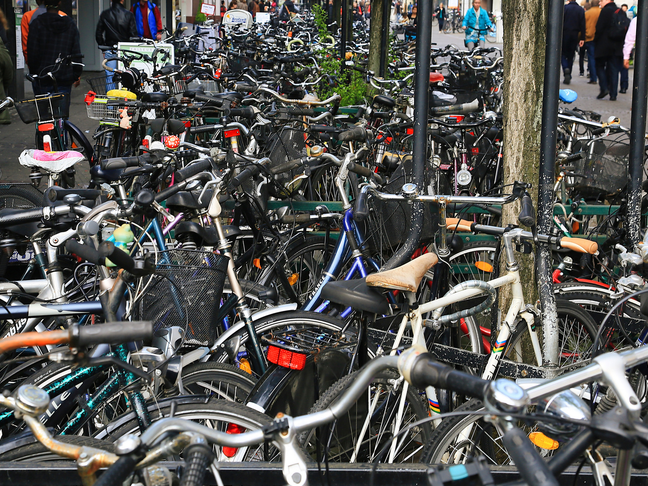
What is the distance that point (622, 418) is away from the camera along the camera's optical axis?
8.47 feet

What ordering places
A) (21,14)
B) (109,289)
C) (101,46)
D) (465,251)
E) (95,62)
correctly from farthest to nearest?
(95,62), (21,14), (101,46), (465,251), (109,289)

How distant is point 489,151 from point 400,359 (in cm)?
994

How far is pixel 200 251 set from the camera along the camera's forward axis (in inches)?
231

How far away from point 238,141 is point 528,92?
635cm

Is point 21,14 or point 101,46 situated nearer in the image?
point 101,46

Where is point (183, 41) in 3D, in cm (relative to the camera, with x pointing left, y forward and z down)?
(264, 2655, -377)

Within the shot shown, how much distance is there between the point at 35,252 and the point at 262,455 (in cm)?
161

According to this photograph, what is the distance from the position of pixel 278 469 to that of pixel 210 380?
1.93 metres

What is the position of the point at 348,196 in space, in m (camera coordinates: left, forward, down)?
(-0.21, 11.80, -0.39)

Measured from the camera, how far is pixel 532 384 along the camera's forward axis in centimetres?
328

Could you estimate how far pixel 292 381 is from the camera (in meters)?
5.54

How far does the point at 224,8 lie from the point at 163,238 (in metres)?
57.7

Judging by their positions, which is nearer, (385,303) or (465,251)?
(385,303)

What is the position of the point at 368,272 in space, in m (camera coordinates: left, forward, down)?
(-0.25, 7.97, 0.17)

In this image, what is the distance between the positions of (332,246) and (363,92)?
9.83 metres

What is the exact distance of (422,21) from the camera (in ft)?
28.3

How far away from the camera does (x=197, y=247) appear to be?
7134 millimetres

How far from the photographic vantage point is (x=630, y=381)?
6.05m

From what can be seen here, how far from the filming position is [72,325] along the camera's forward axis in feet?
10.7

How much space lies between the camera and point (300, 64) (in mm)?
22486

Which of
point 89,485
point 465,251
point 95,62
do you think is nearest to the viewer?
point 89,485

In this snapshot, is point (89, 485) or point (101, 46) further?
point (101, 46)
